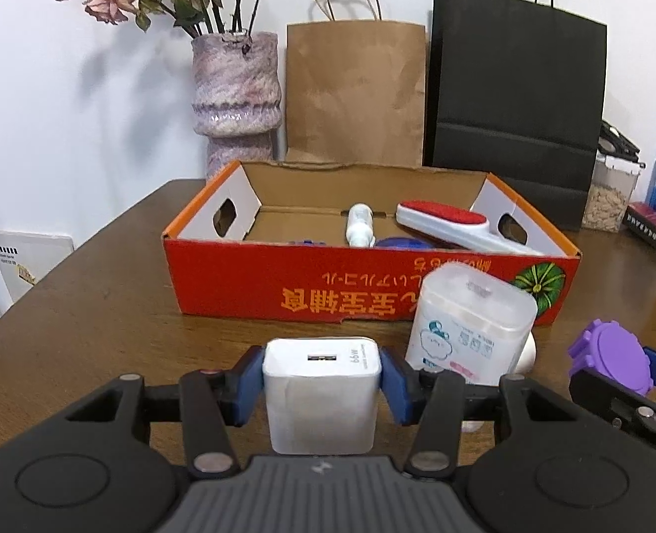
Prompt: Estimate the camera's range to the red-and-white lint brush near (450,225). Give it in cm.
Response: about 36.0 cm

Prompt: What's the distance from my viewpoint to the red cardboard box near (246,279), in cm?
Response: about 26.5 cm

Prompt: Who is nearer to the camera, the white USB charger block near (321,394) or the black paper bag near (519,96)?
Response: the white USB charger block

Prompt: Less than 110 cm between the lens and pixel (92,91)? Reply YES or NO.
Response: YES

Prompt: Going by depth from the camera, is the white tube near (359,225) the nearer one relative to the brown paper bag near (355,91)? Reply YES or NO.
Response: YES

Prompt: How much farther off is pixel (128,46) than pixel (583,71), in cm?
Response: about 15.6 cm

